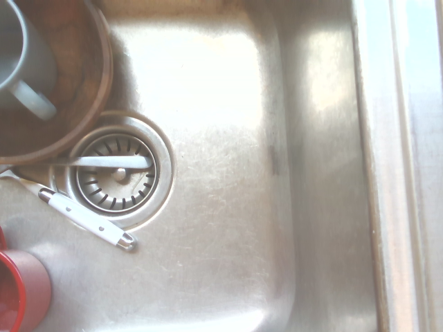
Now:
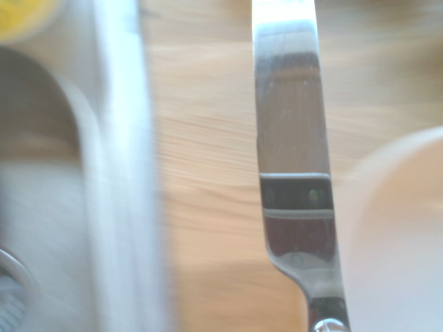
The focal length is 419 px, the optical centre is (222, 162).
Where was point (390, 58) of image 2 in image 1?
out of view
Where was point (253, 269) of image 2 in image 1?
out of view
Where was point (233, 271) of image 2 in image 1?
out of view
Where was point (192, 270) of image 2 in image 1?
out of view
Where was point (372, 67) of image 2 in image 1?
out of view
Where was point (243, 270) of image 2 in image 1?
out of view
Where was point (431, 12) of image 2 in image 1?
out of view
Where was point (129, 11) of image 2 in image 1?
out of view
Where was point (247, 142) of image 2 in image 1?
out of view
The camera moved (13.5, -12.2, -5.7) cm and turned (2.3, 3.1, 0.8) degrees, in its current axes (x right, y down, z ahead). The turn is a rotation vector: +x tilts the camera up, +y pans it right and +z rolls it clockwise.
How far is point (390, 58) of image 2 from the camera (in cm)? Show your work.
In image 1: out of view, so can't triangulate
Depth by eye ≈ 32.8 cm
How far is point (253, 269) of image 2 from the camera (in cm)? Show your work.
In image 1: out of view, so can't triangulate
Depth by eye ≈ 29.9 cm
